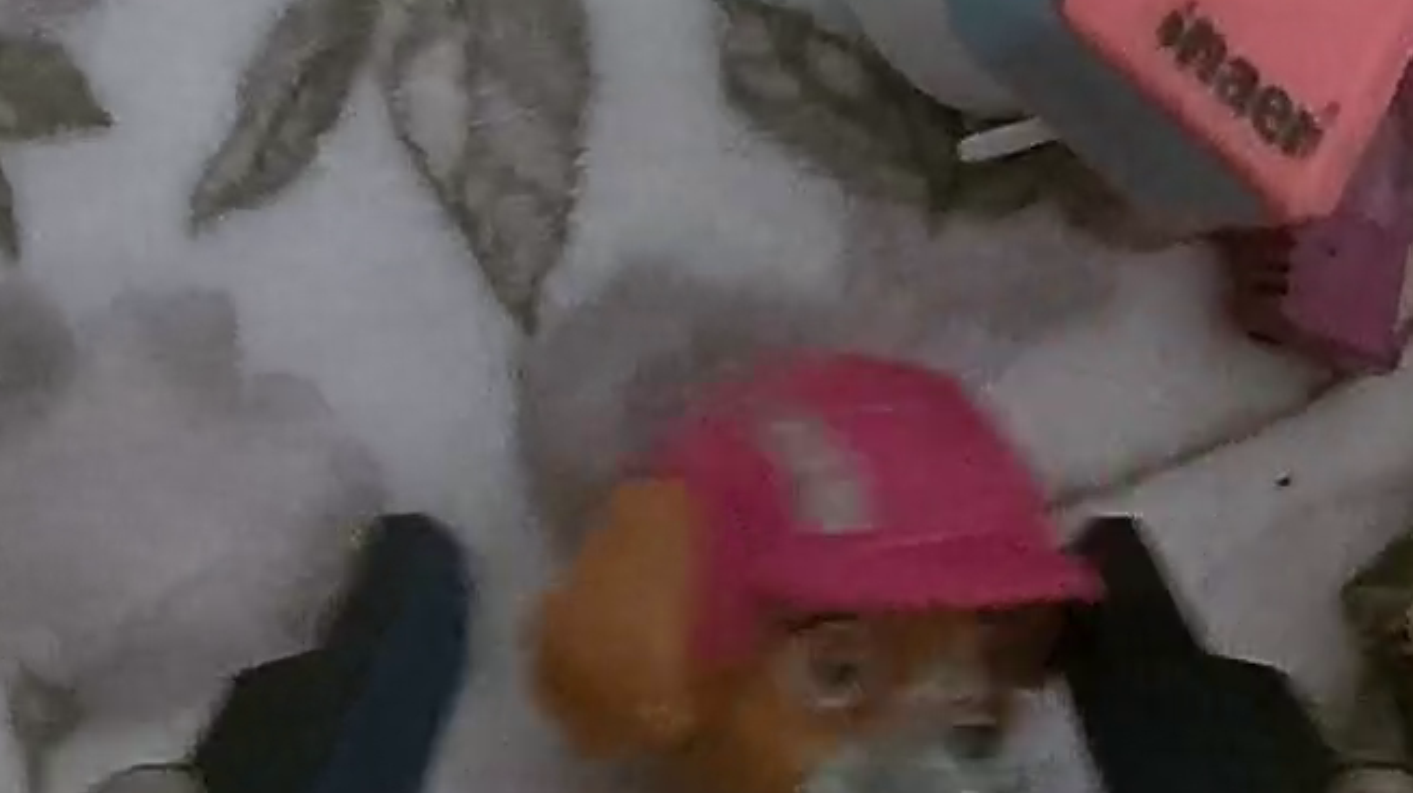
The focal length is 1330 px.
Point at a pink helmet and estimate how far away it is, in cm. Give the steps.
Location: (843, 482)
Opposite edges: (699, 521), (1025, 465)
Size in pixels = √((1025 - 699)² + (521 - 465)²) = 331 px
Real size ≈ 2.7 cm
Depth = focal length × real size / size in pixels = 1330 × 2.7 / 331 = 10.8 cm
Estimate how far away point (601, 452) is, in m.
0.12
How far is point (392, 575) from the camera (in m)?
0.10
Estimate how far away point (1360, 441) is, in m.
0.13
